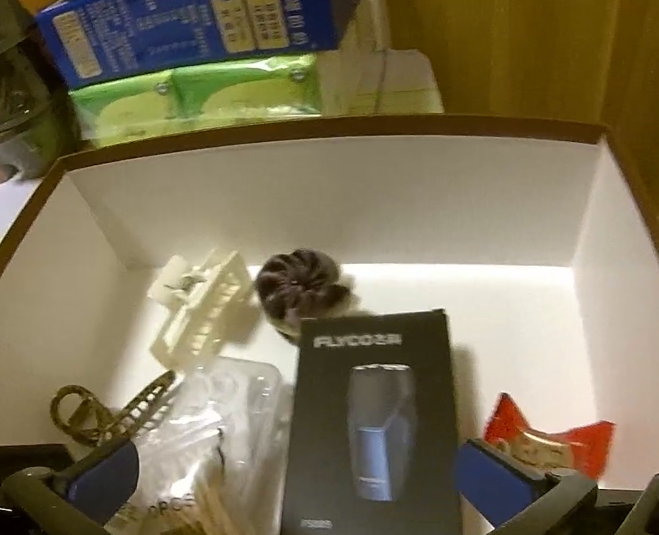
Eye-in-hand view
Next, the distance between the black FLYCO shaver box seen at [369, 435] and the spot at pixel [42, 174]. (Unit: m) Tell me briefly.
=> ~0.477 meters
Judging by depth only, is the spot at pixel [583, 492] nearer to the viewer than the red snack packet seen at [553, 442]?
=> Yes.
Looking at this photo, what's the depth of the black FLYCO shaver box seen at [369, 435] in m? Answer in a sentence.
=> The depth is 0.204 meters.
